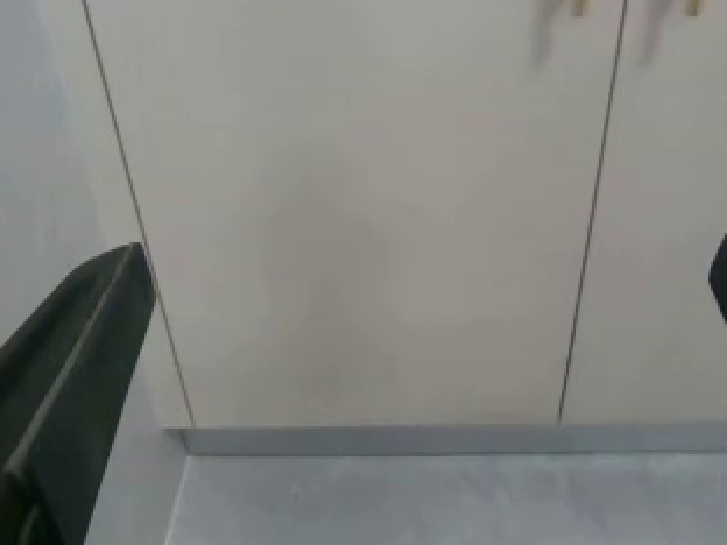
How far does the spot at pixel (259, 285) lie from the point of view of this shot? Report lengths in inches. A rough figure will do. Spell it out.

twenty-seven inches

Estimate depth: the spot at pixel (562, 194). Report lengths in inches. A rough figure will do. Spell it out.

twenty-five inches

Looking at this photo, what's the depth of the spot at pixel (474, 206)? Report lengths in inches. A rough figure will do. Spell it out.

twenty-six inches

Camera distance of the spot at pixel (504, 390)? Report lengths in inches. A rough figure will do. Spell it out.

thirty inches

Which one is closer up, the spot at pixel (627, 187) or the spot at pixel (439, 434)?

the spot at pixel (627, 187)

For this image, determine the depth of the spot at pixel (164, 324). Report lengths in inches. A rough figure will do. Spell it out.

twenty-nine inches

